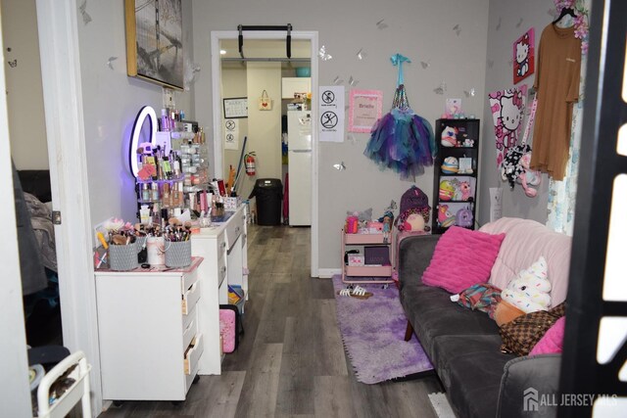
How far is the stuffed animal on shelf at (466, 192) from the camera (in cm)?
402.7
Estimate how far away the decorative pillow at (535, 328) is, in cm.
181.5
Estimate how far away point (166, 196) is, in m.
2.652
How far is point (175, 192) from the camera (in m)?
2.713
